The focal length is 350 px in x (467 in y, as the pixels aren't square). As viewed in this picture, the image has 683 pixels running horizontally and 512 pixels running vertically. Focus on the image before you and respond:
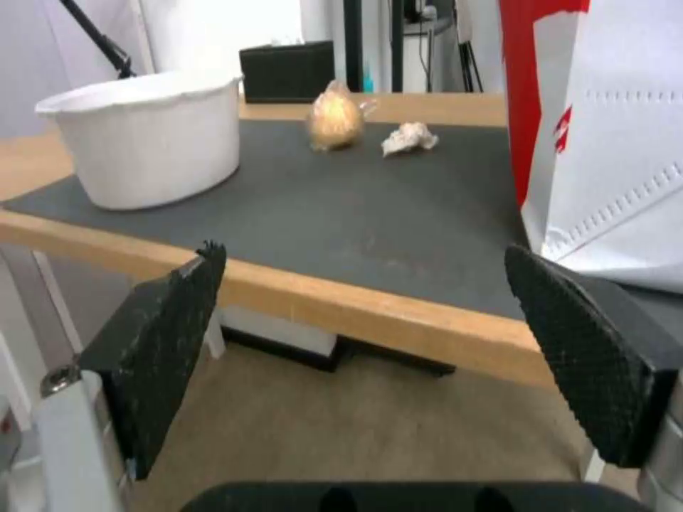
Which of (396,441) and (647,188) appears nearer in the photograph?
(647,188)

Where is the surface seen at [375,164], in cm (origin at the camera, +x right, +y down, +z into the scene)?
(4.6, -9.3, 46.9)

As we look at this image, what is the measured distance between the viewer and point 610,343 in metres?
0.08

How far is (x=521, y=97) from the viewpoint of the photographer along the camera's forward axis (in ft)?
0.86

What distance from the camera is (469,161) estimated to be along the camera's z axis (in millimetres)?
451

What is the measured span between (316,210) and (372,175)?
0.10 meters

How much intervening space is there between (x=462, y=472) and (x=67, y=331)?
1.27 metres

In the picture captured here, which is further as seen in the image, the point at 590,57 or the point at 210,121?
the point at 210,121

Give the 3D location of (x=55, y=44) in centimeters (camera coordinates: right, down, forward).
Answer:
(-87.3, -48.4, 105.0)

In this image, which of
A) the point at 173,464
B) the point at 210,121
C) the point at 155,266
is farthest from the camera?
the point at 173,464

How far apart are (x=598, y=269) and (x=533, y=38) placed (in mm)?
130

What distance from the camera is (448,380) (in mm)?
1176

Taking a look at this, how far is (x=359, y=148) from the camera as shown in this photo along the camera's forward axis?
20.68 inches

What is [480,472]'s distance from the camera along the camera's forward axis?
95.0 centimetres

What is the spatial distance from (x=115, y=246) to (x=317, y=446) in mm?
811

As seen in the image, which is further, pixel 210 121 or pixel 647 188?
pixel 210 121

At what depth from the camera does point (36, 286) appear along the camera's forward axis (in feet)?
3.38

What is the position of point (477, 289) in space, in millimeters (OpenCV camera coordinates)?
(104, 20, 261)

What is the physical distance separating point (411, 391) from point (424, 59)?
58.91 inches

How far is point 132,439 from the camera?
0.07 m

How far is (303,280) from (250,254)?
0.220ft

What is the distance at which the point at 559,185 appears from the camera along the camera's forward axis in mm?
235

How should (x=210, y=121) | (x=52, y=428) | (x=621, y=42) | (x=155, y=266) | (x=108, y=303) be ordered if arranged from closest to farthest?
(x=52, y=428) → (x=621, y=42) → (x=155, y=266) → (x=210, y=121) → (x=108, y=303)
